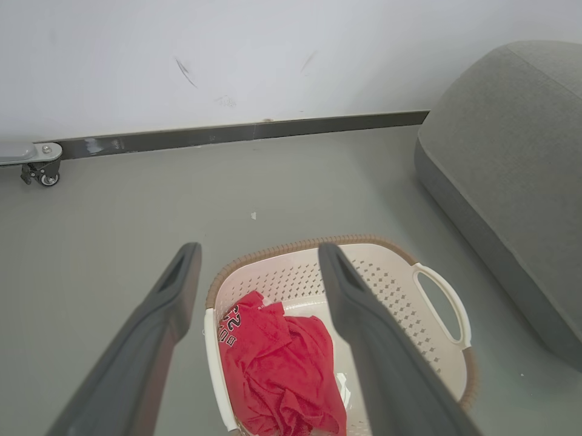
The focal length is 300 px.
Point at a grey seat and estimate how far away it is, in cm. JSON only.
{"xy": [545, 181], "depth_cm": 42.2}
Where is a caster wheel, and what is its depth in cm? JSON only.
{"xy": [43, 173], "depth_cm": 54.3}
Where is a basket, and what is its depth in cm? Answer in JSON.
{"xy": [393, 291], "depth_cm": 42.4}
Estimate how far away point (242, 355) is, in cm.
36.9
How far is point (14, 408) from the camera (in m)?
0.354
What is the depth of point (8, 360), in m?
0.385
